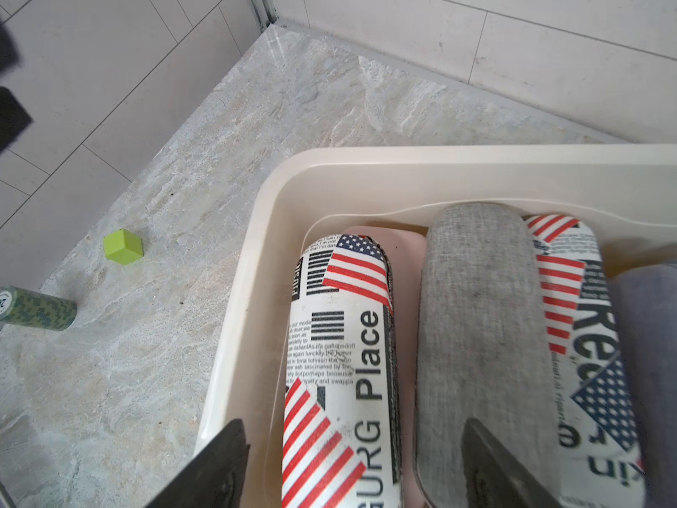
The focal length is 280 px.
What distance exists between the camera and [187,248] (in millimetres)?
411

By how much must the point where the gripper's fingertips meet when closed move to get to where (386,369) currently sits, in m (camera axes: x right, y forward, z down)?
(0.020, 0.047, -0.002)

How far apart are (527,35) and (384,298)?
37.3 cm

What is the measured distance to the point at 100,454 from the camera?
12.87 inches

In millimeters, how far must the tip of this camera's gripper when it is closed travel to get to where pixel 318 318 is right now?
65

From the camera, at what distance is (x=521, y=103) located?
388 mm

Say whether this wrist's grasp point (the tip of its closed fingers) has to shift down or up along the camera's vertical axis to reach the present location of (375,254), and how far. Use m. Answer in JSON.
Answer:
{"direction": "up", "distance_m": 0.055}

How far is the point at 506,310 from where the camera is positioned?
0.462 feet

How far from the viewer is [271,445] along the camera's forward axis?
17.2 centimetres

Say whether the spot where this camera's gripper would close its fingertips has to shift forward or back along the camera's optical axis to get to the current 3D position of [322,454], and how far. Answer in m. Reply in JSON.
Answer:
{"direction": "forward", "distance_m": 0.035}

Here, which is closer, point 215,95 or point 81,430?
point 81,430

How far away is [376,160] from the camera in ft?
0.592

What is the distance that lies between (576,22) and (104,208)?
718 millimetres

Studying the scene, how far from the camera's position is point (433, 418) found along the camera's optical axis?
12.8cm

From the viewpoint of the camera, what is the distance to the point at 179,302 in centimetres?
38.1

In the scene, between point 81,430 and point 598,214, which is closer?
point 598,214

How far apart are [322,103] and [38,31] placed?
37.3 centimetres

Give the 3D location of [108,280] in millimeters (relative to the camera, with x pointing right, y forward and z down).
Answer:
(-325, 417, 35)

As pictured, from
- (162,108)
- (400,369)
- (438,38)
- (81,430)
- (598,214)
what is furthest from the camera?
(162,108)

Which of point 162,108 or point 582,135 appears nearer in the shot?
point 582,135

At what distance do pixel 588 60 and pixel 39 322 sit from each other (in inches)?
28.08

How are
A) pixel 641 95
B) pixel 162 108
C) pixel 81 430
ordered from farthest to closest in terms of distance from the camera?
pixel 162 108, pixel 81 430, pixel 641 95

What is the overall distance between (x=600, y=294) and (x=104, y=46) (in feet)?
2.185

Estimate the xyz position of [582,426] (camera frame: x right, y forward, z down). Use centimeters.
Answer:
(11.9, 13.1, 7.9)

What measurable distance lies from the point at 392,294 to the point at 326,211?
8.3 cm

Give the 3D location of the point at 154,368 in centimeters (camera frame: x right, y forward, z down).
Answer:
(-22.6, 35.4, 13.2)

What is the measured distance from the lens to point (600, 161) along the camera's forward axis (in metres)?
0.155
